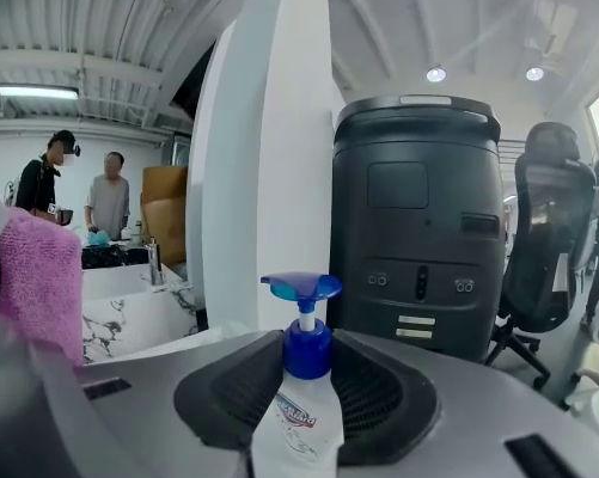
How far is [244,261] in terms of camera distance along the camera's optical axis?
0.966 feet

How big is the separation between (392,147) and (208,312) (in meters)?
0.632

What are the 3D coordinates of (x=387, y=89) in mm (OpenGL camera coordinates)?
(2369, 4095, -3768)

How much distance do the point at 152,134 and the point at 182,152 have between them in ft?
5.575

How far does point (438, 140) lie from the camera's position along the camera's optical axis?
35.7 cm

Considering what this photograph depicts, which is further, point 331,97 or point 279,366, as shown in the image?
point 331,97

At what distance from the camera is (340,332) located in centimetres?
9.9

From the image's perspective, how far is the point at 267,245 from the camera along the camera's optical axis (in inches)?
11.35

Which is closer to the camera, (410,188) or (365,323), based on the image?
(410,188)

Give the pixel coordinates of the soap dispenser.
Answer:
[297, 429]

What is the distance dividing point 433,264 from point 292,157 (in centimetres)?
41.1

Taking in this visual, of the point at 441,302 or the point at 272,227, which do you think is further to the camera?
the point at 441,302

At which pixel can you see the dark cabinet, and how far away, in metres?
(423, 225), 0.389 metres

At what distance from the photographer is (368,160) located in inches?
17.41

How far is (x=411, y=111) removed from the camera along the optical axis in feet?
1.138

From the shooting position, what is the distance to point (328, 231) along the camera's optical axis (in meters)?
0.448

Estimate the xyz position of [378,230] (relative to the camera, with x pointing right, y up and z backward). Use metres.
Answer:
(0.203, 0.023, -0.441)

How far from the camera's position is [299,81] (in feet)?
1.037

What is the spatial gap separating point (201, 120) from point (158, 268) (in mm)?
1029
